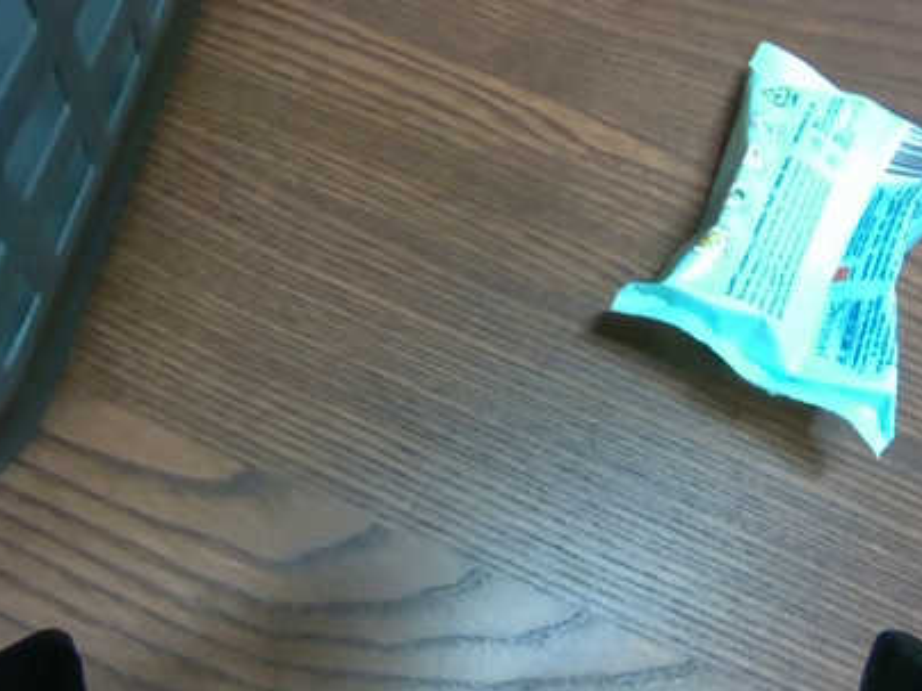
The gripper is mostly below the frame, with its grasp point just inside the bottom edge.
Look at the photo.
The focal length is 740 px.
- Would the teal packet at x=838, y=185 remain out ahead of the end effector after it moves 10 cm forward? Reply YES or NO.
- YES.
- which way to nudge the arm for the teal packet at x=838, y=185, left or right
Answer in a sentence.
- The side of the gripper that the teal packet at x=838, y=185 is on is the right.
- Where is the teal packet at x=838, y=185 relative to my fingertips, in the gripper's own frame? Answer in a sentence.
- Shift 11.8 cm to the right, 3.5 cm up and 16.6 cm forward.
